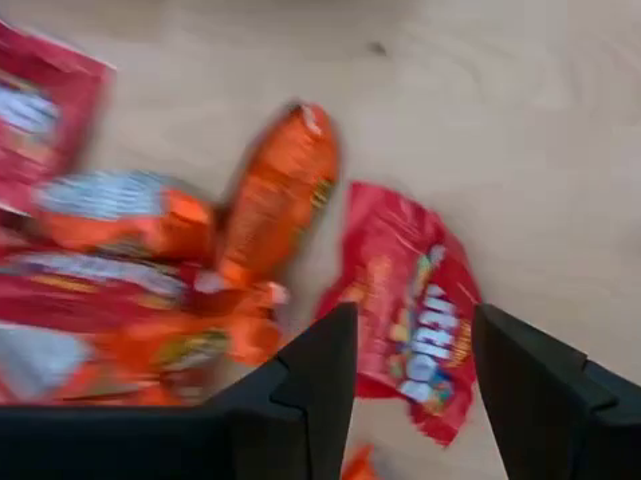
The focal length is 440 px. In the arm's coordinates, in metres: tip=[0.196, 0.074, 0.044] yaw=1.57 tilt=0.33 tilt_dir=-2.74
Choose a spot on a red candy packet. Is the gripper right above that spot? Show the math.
Red candy packet: at (405, 278)
Going straight down, the gripper lands at: (423, 286)
Offset right in the picture ~ -0.007 m
Offset up in the picture ~ 0.003 m
Picture right, in the arm's axes = (cos(yaw), sin(yaw)) = (cos(1.57), sin(1.57)) = (0.001, 1.000)
Picture up, in the arm's axes = (-sin(yaw), cos(yaw)) = (-1.000, 0.001)
Move = offset right * picture right + offset up * picture up = -0.007 * (0.001, 1.000) + 0.003 * (-1.000, 0.001) = (-0.003, -0.007) m
Goal = tip + move = (0.196, 0.074) + (-0.003, -0.007) = (0.193, 0.067) m
Length of the move = sqrt((-0.003)**2 + (-0.007)**2) = 0.008 m
Lined up (within 0.02 m)? 0.008 < 0.02, so yes
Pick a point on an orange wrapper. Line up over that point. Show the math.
Orange wrapper: at (291, 170)
Going straight down, the gripper lands at: (423, 286)
Offset right in the picture ~ -0.048 m
Offset up in the picture ~ 0.041 m
Picture right, in the arm's axes = (cos(yaw), sin(yaw)) = (cos(1.57), sin(1.57)) = (0.001, 1.000)
Picture up, in the arm's axes = (-sin(yaw), cos(yaw)) = (-1.000, 0.001)
Move = offset right * picture right + offset up * picture up = -0.048 * (0.001, 1.000) + 0.041 * (-1.000, 0.001) = (-0.041, -0.048) m
Goal = tip + move = (0.196, 0.074) + (-0.041, -0.048) = (0.155, 0.026) m
Length of the move = sqrt((-0.041)**2 + (-0.048)**2) = 0.063 m
Lined up before moving (within 0.02 m)? 0.063 >= 0.02, so no
